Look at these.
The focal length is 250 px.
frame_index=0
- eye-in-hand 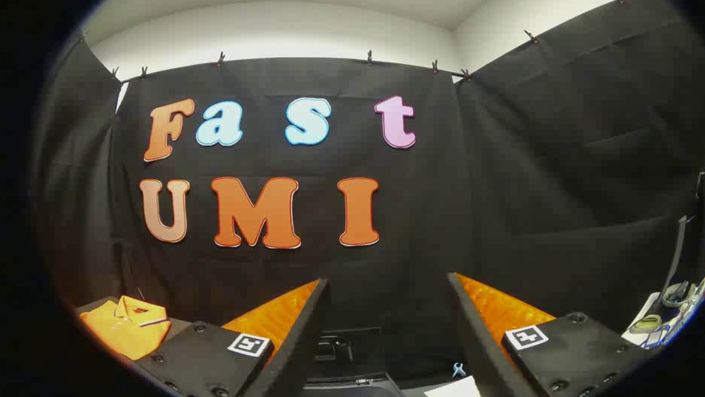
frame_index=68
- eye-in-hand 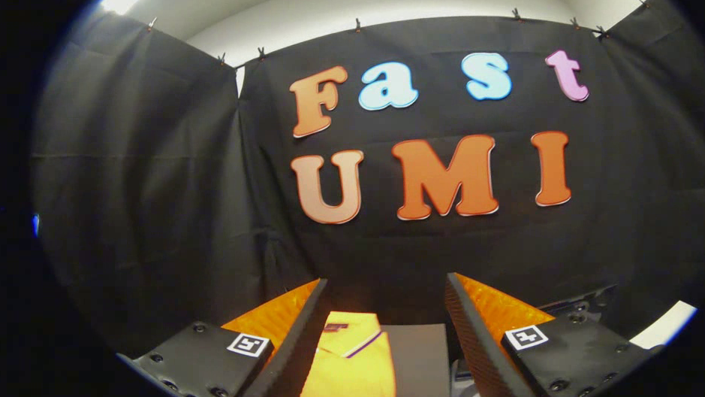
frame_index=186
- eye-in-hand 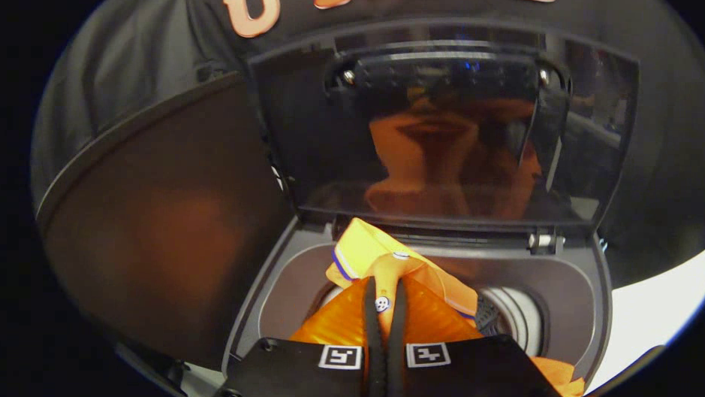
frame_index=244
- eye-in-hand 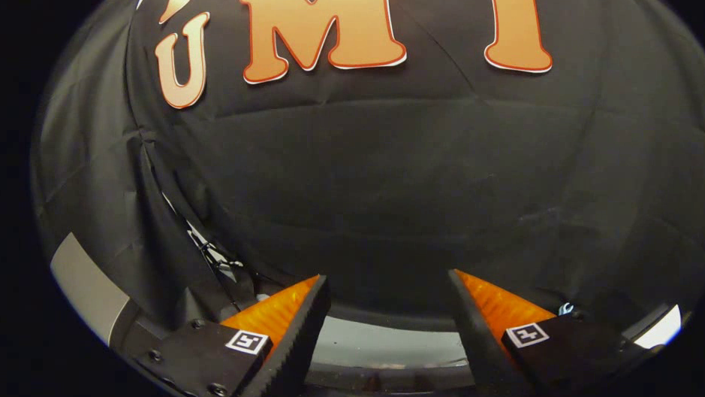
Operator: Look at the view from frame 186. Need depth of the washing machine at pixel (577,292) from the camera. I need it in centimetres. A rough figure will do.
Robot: 15 cm.
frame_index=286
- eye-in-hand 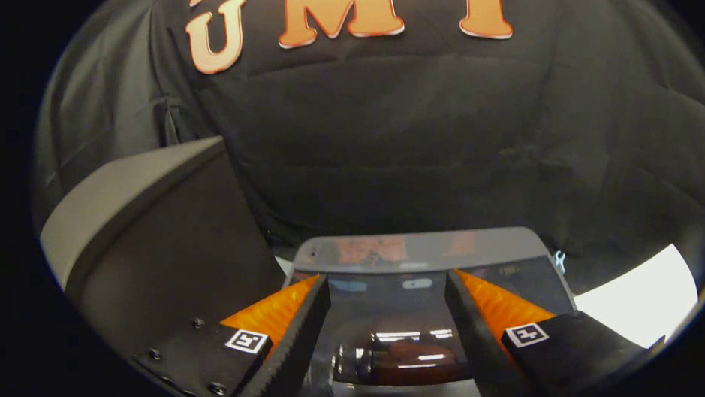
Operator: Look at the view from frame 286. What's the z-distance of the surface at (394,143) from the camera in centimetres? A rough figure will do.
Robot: 72 cm.
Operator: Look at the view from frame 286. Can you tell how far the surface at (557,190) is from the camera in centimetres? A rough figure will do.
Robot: 66 cm.
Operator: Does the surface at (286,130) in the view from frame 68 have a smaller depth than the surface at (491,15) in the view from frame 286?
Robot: No.
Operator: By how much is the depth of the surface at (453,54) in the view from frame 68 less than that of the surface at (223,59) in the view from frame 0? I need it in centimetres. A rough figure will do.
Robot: 24 cm.
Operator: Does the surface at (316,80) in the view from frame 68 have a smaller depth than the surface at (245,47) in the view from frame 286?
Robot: No.
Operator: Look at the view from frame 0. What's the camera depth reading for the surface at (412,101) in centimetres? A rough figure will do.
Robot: 110 cm.
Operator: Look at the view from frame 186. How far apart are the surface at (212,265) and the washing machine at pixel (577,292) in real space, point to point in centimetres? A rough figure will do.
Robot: 37 cm.
